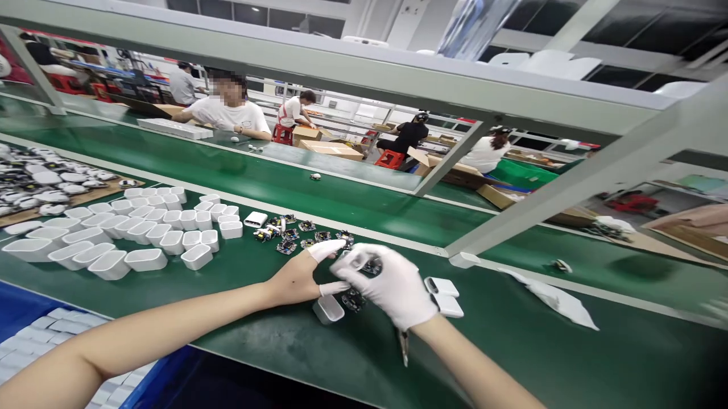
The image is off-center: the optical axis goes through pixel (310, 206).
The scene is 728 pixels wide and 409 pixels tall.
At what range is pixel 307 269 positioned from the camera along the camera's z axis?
257mm

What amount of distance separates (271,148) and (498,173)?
13.804 feet

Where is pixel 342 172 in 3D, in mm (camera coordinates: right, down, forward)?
(159, -225, 911)

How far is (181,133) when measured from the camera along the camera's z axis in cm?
91.8

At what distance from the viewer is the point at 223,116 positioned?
46.11 inches

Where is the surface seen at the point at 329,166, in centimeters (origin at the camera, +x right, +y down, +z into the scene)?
(9.3, -26.7, 93.5)

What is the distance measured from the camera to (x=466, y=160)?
2917 mm

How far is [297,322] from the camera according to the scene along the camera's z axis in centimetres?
28.4

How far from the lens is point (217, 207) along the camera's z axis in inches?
17.15

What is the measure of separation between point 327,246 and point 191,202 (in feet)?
1.461

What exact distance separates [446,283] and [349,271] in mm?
282

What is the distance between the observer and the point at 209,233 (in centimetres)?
36.1

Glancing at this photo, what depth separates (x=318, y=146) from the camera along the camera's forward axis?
1.624m

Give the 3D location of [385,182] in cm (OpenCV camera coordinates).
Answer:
(38.0, -16.1, 92.5)

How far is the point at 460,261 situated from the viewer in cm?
46.1
